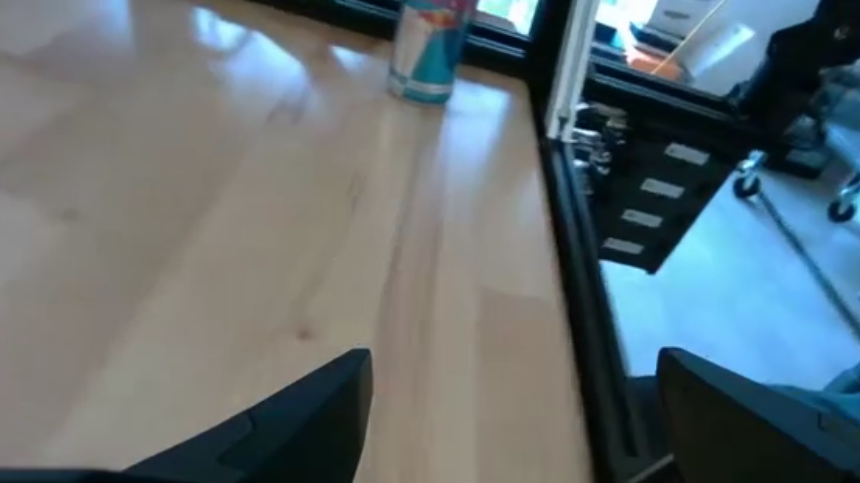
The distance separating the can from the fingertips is 31.2 cm.
